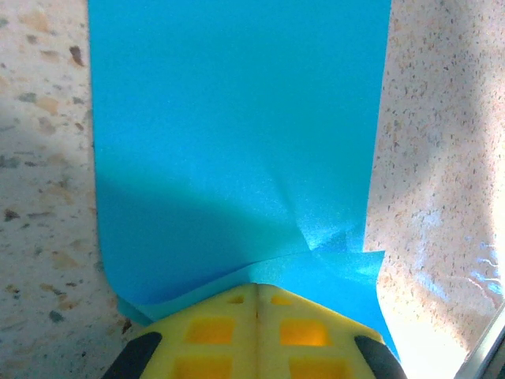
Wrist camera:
Check whether the thin cyan-blue paper sheet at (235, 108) sits less than 8.7 centimetres away from the jaw tips.

Yes

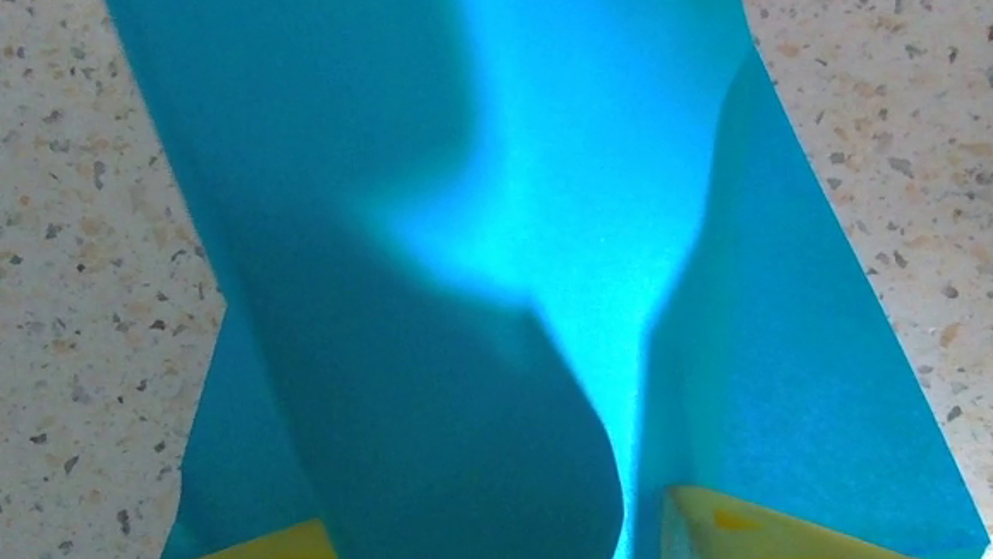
Check whether the thin cyan-blue paper sheet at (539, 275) sits less than 1 centimetre away from the jaw tips.

No

